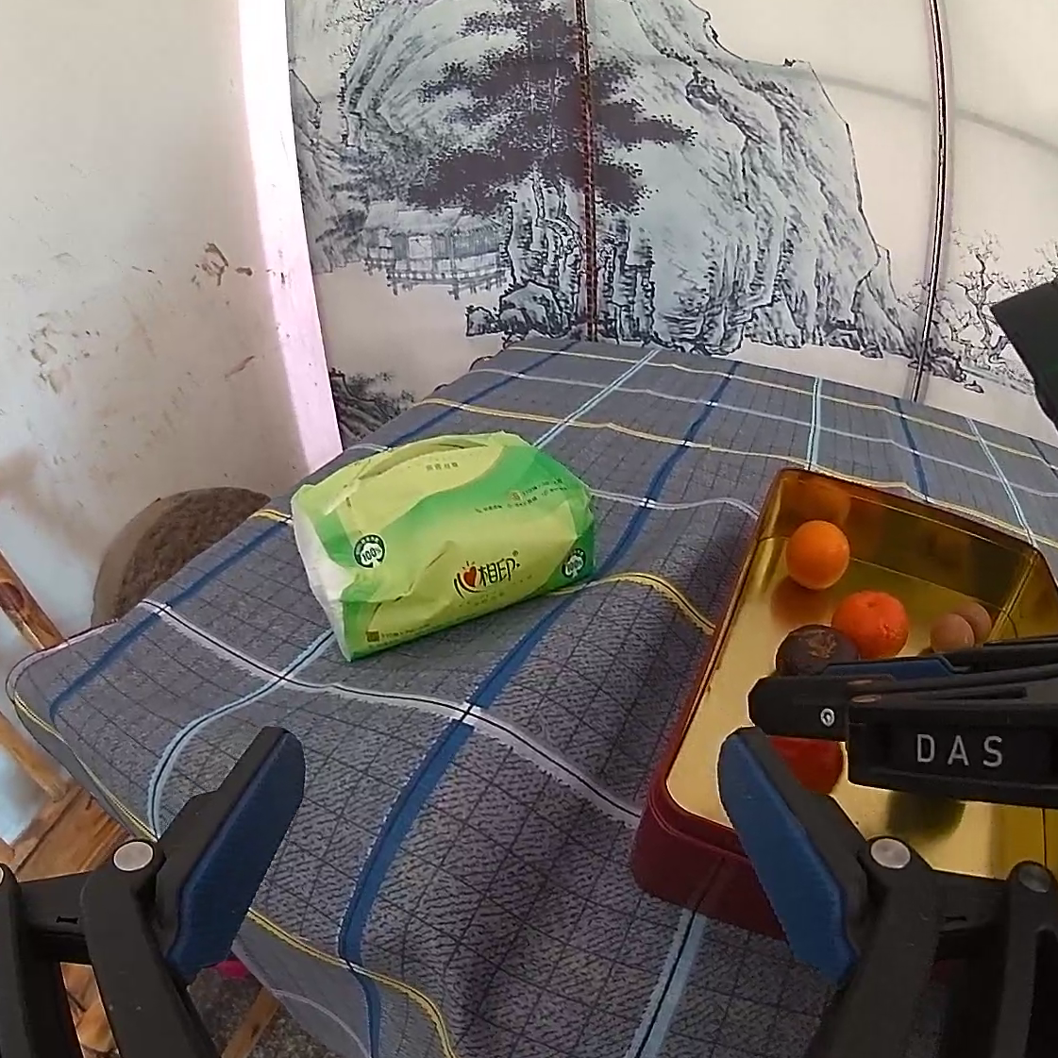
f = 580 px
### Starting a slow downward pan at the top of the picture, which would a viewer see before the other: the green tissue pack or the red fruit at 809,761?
the green tissue pack

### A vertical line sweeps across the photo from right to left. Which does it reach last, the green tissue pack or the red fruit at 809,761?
the green tissue pack

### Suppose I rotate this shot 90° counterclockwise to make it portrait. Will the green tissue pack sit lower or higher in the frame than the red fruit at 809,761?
lower

